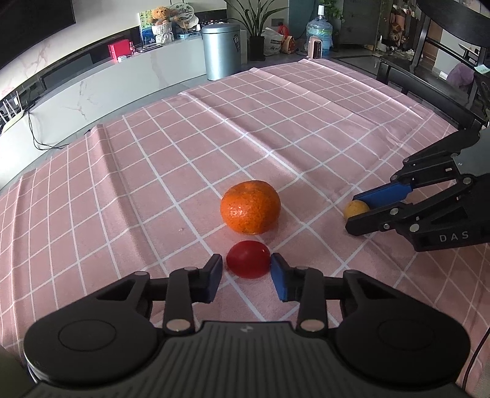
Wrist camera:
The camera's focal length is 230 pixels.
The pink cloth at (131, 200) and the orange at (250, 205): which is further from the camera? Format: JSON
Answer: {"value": "pink cloth"}
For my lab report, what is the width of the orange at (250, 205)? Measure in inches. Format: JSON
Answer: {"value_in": 1.8}
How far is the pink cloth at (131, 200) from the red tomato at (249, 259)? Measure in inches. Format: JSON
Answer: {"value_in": 5.6}
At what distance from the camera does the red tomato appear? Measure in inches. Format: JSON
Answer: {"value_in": 6.0}
